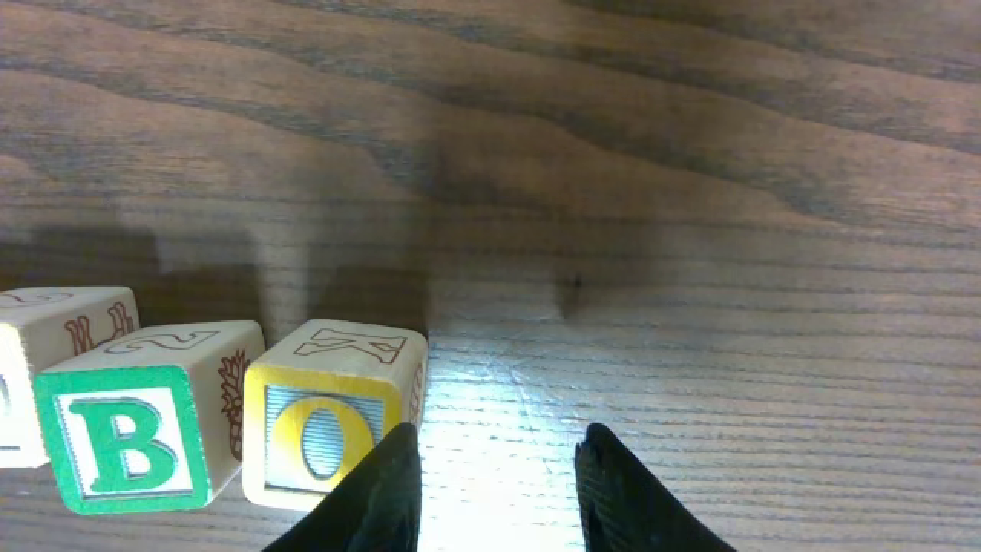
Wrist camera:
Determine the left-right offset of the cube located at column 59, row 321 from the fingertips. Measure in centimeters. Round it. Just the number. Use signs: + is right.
-9
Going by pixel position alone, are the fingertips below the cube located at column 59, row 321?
yes
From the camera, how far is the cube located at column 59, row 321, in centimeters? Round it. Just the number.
10
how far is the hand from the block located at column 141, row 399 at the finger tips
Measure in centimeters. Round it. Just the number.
7
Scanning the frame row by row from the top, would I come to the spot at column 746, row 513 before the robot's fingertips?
no
